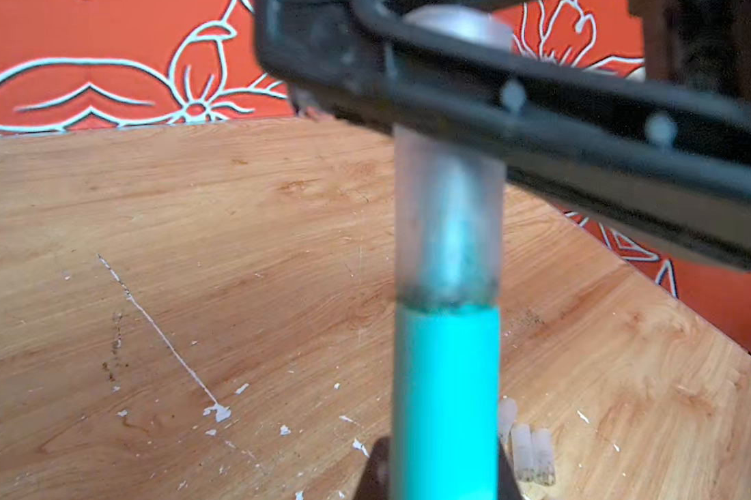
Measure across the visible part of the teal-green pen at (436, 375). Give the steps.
True size ≈ 1.4 cm
Opposite edges: (394, 375), (498, 377)
Size in pixels = √((498 - 394)² + (377 - 375)²) = 104 px
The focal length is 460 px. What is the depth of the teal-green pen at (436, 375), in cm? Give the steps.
Depth = focal length · true size / size in pixels = 460 · 1.4 / 104 = 6.2 cm
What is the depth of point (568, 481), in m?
0.354
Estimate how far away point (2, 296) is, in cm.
32.7
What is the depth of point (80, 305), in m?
0.341
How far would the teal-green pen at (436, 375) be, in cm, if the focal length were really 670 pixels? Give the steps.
Depth = focal length · true size / size in pixels = 670 · 1.4 / 104 = 9.0 cm
